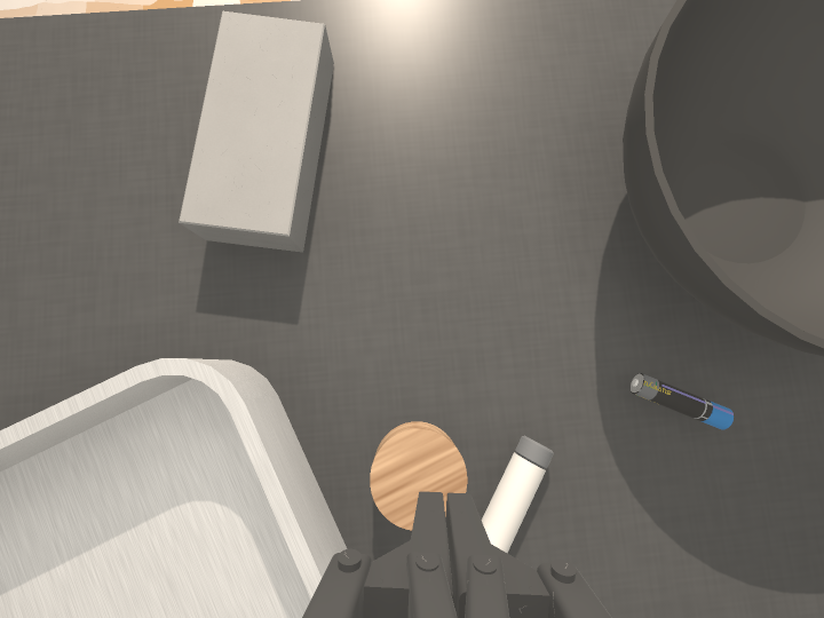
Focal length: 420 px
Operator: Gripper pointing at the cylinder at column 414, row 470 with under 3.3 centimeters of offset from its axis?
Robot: yes
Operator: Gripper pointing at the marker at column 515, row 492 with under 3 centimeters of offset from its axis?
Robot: no
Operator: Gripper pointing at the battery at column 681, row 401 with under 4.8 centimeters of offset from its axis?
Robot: no
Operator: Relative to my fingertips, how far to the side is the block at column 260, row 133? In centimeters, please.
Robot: left by 7.7 centimeters
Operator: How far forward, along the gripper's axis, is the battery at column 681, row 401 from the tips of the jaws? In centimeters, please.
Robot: 8.2 centimeters
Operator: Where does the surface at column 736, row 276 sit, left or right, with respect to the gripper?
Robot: right
